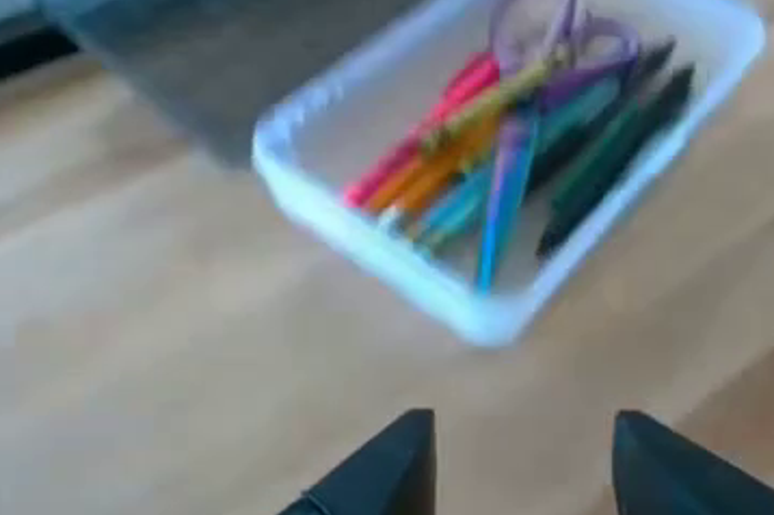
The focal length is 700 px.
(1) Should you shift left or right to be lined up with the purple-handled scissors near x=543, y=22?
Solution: Right
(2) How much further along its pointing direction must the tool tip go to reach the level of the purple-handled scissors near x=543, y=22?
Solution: 0.306 metres
